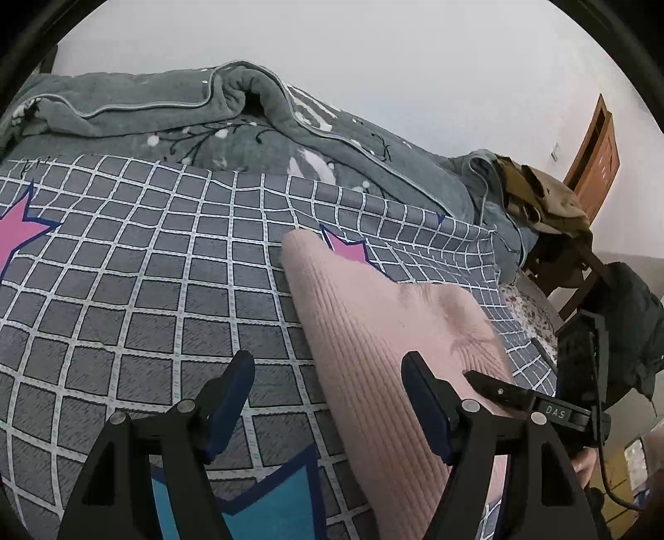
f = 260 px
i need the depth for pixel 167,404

4.6 in.

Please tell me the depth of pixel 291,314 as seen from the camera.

8.9 in.

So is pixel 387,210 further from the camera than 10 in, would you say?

Yes.

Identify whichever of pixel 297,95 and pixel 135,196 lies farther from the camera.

Pixel 297,95.

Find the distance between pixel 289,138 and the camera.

14.7 in.

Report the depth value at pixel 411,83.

24.1 in.

